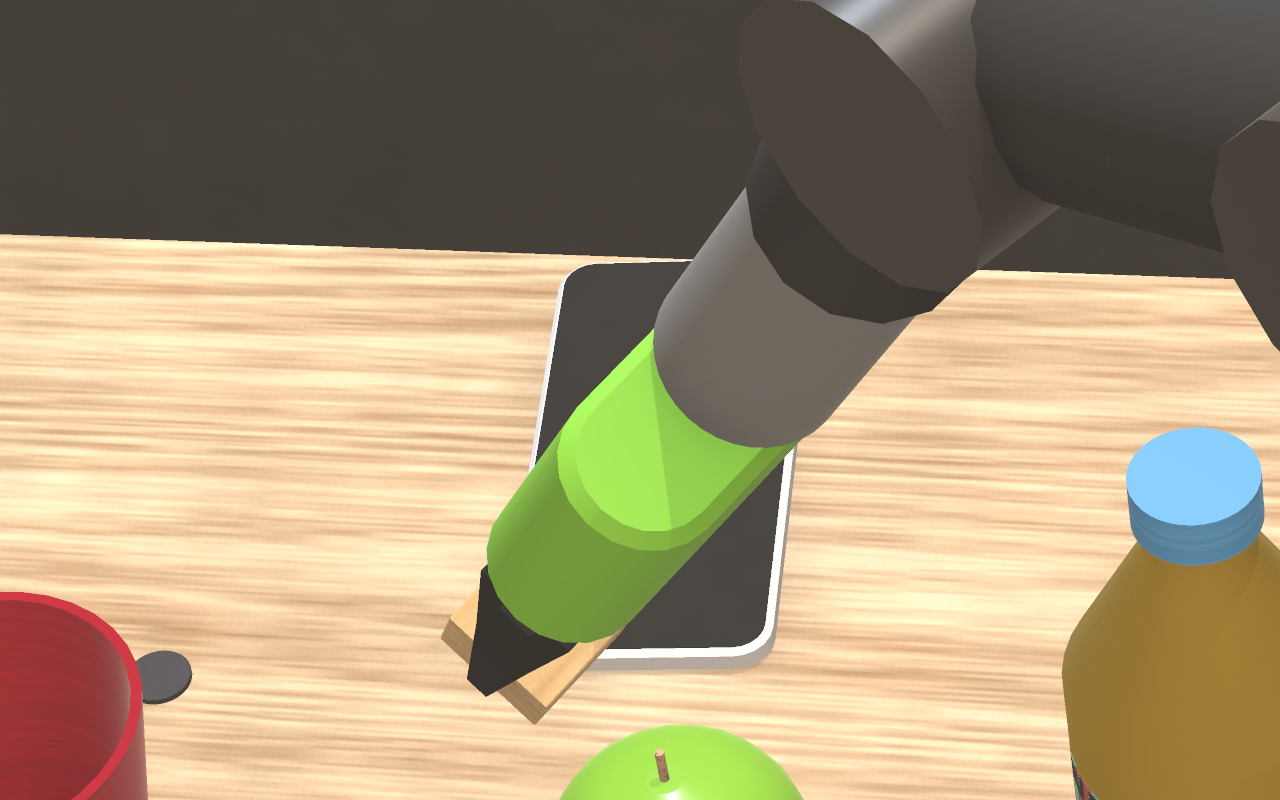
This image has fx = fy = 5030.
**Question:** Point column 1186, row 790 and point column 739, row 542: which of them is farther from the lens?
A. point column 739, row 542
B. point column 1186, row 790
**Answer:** A.

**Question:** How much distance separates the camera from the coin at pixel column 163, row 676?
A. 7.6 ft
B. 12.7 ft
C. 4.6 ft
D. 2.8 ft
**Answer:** C.

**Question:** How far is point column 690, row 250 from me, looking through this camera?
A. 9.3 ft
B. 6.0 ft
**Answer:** B.

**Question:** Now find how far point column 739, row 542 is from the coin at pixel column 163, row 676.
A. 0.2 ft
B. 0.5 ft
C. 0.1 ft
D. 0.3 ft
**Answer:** B.

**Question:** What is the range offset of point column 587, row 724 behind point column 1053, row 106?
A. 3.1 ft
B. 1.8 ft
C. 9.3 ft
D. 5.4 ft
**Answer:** B.

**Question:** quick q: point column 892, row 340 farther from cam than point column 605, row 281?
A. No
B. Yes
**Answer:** A.

